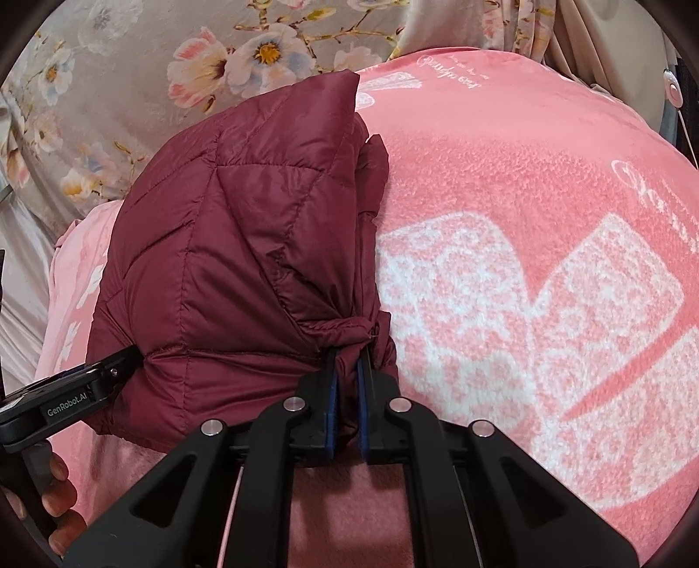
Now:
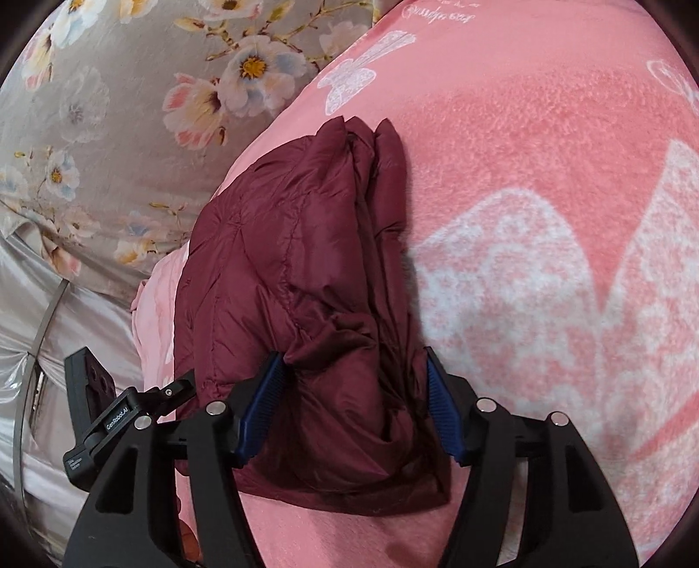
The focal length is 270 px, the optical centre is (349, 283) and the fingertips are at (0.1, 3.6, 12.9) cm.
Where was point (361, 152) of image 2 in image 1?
[358, 146]
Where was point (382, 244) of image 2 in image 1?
[363, 223]
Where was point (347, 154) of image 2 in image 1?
[353, 141]
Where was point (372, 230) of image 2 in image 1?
[356, 209]
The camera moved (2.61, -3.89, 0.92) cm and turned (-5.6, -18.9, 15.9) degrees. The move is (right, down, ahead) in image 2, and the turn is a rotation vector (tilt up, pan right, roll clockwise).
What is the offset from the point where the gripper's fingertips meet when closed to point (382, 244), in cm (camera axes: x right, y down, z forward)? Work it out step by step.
In image 1: (363, 223)
Lens distortion: small
With the camera's turn undone = (363, 223) rotated by (5.6, 18.9, -15.9) degrees = (435, 175)
Disparity in y = 175 - 244 = -69 px
Pixels from centre = 175 - 283 = -108 px
Depth = (focal length * move down - pixels from centre * move ahead) / disparity = (270 * (-3.89) - (-108) * 0.92) / (-69) = (-1050.3 - (-99.36)) / (-69) = -950.94 / (-69) = 13.8 cm
Right of the camera = (x - centre x) * depth / focal length = (382 - 349) * 13.8 / 270 = 1.7 cm
Down from the camera = (y - centre y) * depth / focal length = (244 - 283) * 13.8 / 270 = -2.0 cm
Offset = (right, down, depth) - fingertips = (1.7, -2.0, 13.8) - (0.1, 3.6, 12.9) = (1.6, -5.6, 0.9) cm
Is that point where the fingertips would close? no
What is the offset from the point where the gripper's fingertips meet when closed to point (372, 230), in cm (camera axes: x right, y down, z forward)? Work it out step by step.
In image 1: (356, 209)
Lens distortion: small
With the camera's turn undone = (356, 209) rotated by (5.6, 18.9, -15.9) degrees = (423, 163)
Disparity in y = 163 - 230 = -67 px
Pixels from centre = 163 - 283 = -120 px
Depth = (focal length * move down - pixels from centre * move ahead) / disparity = (270 * (-3.89) - (-120) * 0.92) / (-67) = (-1050.3 - (-110.4)) / (-67) = -939.9 / (-67) = 14.0 cm
Right of the camera = (x - centre x) * depth / focal length = (372 - 349) * 14.0 / 270 = 1.2 cm
Down from the camera = (y - centre y) * depth / focal length = (230 - 283) * 14.0 / 270 = -2.7 cm
Offset = (right, down, depth) - fingertips = (1.2, -2.7, 14.0) - (0.1, 3.6, 12.9) = (1.1, -6.3, 1.1) cm
Is that point where the fingertips would close? no
